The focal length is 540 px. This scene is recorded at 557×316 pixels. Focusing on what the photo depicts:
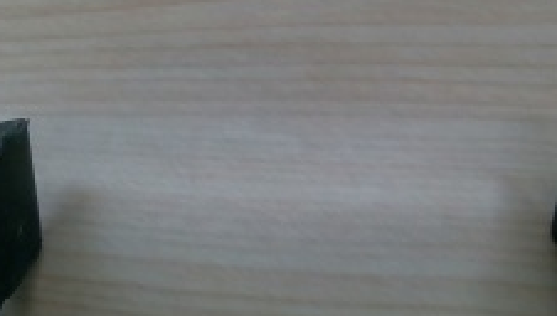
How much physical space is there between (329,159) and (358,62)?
2.2 centimetres

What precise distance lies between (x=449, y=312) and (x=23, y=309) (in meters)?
0.07

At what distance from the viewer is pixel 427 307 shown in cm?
9.4

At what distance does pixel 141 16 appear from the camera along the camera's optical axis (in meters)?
0.11

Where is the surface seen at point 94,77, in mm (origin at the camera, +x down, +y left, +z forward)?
(-17, 38, 108)

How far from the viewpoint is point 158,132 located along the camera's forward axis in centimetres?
10.4

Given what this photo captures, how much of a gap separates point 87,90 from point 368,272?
6.5 cm

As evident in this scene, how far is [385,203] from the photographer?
10.1 cm

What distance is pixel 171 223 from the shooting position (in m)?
0.10

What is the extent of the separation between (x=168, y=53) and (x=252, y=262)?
0.153ft

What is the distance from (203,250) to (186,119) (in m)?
0.03

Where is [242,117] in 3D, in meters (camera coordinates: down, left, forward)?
(-0.008, 0.007, 0.106)

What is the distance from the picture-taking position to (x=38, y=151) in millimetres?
102

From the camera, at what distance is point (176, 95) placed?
0.11m

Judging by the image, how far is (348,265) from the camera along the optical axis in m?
0.10

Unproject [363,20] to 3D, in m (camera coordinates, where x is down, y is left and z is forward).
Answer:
(-0.030, -0.018, 0.114)

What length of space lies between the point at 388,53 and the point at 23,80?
3.00 inches

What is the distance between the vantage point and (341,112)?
0.11 m
